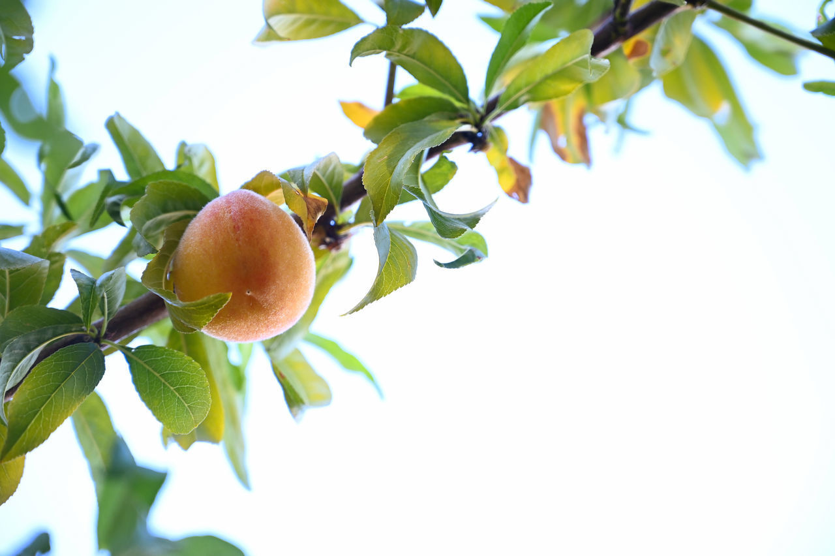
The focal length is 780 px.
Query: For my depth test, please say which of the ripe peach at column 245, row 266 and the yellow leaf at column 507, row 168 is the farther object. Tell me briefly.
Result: The yellow leaf sits farther back.
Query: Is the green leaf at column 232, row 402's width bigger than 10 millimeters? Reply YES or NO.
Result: YES.
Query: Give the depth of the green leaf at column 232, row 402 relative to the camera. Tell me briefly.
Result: That's 437 millimeters.
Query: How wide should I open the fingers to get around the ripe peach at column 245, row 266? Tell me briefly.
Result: About 60 millimeters, judging by the image.
